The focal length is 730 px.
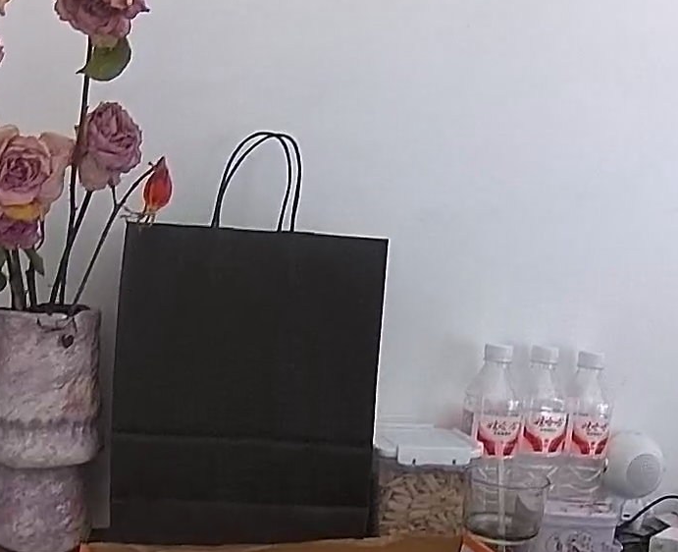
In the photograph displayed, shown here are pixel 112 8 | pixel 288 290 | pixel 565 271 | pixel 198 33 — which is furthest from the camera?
pixel 565 271

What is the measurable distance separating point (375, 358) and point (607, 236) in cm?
37.5

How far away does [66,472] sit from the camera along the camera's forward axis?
67.7cm

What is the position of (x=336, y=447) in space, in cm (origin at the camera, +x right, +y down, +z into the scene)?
(-0.3, 16.8, 70.7)

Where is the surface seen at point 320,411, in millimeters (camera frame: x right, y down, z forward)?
(-18, 131, 705)

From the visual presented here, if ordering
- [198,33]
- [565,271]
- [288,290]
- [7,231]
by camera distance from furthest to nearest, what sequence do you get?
[565,271] → [198,33] → [288,290] → [7,231]

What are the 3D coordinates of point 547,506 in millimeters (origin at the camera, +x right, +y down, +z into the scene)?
(233, 249, 759)

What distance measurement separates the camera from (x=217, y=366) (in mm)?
695

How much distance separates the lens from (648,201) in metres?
0.89

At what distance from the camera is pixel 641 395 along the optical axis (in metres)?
0.90

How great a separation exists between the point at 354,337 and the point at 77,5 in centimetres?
39.9

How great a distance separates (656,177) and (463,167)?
0.27 meters

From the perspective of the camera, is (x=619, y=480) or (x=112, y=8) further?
(x=619, y=480)

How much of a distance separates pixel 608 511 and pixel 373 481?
0.27m

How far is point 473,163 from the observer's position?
0.85 meters

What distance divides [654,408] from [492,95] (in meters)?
0.46

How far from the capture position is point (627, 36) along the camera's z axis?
0.89 meters

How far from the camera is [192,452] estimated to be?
68.9cm

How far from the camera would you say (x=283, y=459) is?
702 millimetres

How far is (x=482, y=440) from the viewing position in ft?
2.60

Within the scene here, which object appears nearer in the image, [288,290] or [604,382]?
[288,290]

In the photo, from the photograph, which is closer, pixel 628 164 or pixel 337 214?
pixel 337 214

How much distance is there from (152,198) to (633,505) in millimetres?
675
